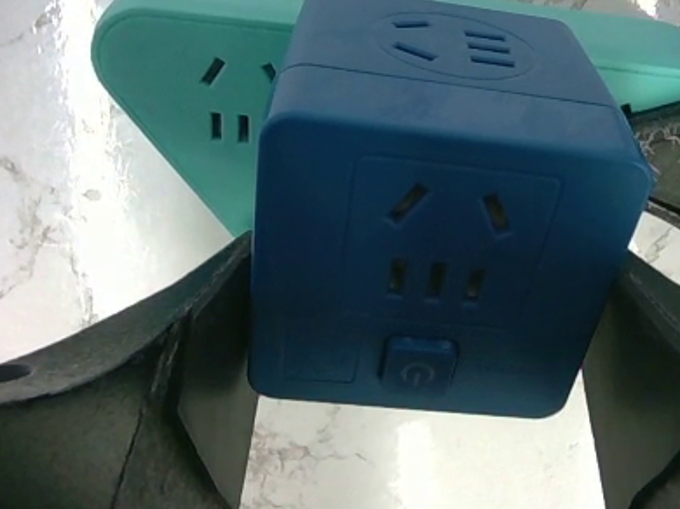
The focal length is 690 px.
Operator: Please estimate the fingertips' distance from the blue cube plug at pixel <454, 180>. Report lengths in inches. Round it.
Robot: 2 inches
